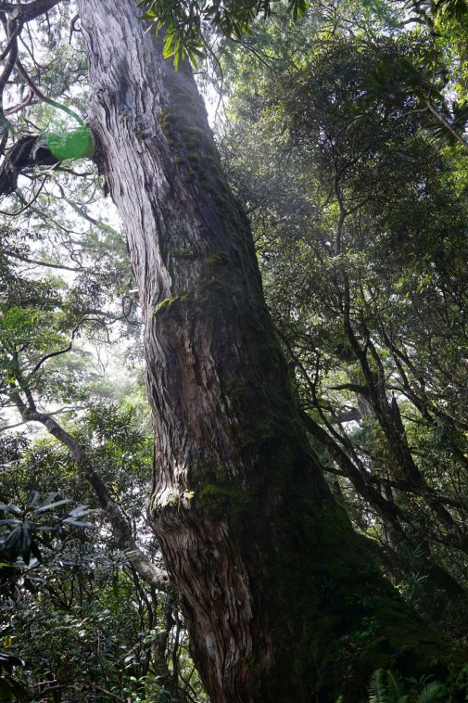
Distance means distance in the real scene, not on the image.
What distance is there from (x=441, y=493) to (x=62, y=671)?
4.84 metres

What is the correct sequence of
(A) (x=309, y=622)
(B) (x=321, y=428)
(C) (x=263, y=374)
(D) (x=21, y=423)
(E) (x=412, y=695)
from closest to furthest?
1. (E) (x=412, y=695)
2. (A) (x=309, y=622)
3. (C) (x=263, y=374)
4. (B) (x=321, y=428)
5. (D) (x=21, y=423)

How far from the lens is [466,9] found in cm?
530

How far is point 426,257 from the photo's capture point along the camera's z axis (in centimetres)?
626

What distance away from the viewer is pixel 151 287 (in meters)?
4.39

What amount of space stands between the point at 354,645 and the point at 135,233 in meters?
3.54

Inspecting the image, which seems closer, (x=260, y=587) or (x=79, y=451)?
(x=260, y=587)

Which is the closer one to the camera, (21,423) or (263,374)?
(263,374)

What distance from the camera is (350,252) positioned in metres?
6.40

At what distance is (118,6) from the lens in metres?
6.07

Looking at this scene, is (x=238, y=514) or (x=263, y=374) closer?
(x=238, y=514)

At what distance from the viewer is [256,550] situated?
3153 mm

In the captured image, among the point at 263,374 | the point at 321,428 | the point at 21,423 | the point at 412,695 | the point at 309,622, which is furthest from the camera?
the point at 21,423

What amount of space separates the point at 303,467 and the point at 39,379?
4.26m

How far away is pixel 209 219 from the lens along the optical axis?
181 inches

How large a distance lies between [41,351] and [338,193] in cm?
500

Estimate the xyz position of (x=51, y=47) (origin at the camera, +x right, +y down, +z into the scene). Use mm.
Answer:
(-3219, -5331, 10232)

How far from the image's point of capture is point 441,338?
642cm

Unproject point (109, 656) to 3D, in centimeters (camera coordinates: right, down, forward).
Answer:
(-59, 144, 253)

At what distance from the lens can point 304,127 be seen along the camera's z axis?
6683mm

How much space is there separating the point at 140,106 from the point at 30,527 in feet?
14.8

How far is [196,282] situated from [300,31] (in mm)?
7870

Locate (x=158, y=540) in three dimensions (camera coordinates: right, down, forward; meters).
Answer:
(-0.49, 1.23, 3.54)
